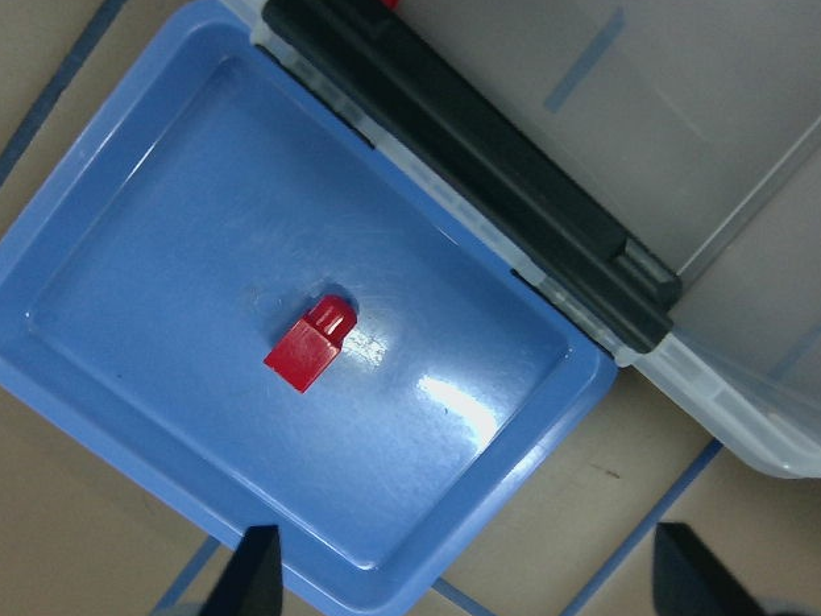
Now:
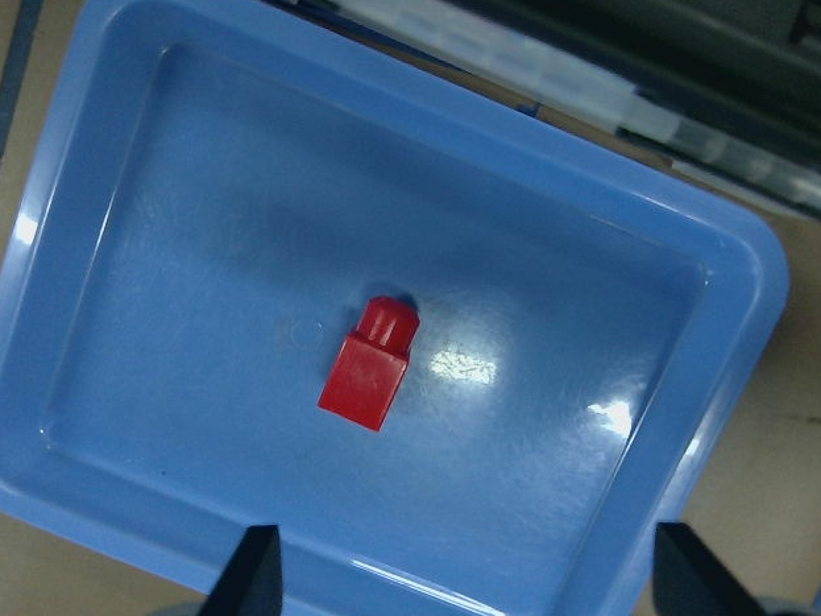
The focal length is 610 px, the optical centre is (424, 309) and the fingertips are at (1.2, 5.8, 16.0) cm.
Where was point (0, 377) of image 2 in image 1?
[15, 265]
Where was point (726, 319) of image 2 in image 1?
[570, 386]
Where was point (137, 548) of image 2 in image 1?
[84, 427]
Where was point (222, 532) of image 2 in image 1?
[152, 433]
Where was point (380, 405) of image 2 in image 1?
[309, 375]
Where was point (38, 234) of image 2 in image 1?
[93, 154]
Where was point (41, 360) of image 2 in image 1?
[49, 259]
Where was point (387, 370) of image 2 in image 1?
[323, 351]
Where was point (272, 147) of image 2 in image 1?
[285, 157]
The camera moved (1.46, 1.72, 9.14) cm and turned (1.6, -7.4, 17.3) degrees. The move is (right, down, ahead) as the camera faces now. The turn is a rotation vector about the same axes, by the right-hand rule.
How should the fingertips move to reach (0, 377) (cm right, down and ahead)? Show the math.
Same point in image 1: (15, 265)
Lens distortion: small
Corrected for the turn = (15, 265) rotated by (-1.6, 7.4, -17.3) degrees = (127, 388)
Shift in x = 127 - 0 = 127 px
Pixels from centre = 127 - 424 = -297 px
Depth = (focal length * move right - pixels from centre * move ahead) / shift = (610 * 1.46 - (-297) * 9.14) / 127 = (890.6 - (-2714.58)) / 127 = 3605.18 / 127 = 28.4 cm
Right of the camera = (x - centre x) * depth / focal length = (0 - 424) * 28.4 / 610 = -19.7 cm
Down from the camera = (y - centre y) * depth / focal length = (377 - 309) * 28.4 / 610 = 3.2 cm
From the fingertips = (right, down, depth) - fingertips = (-19.7, 3.2, 28.4) - (1.2, 5.8, 16.0) = (-20.9, -2.6, 12.4) cm
Would closing now pinch that exact spot? no
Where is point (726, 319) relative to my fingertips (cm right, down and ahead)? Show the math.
Same point in image 1: (570, 386)
Lens distortion: small
Corrected for the turn = (570, 386) rotated by (-1.6, 7.4, -17.3) degrees = (676, 345)
Shift in x = 676 - 726 = -50 px
Pixels from centre = 676 - 424 = 252 px
Depth = (focal length * move right - pixels from centre * move ahead) / shift = (610 * 1.46 - 252 * 9.14) / (-50) = (890.6 - 2303.28) / (-50) = -1412.68 / (-50) = 28.3 cm
Right of the camera = (x - centre x) * depth / focal length = (726 - 424) * 28.3 / 610 = 14.0 cm
Down from the camera = (y - centre y) * depth / focal length = (319 - 309) * 28.3 / 610 = 0.5 cm
From the fingertips = (right, down, depth) - fingertips = (14.0, 0.5, 28.3) - (1.2, 5.8, 16.0) = (12.8, -5.3, 12.3) cm
Would closing now pinch that exact spot? no
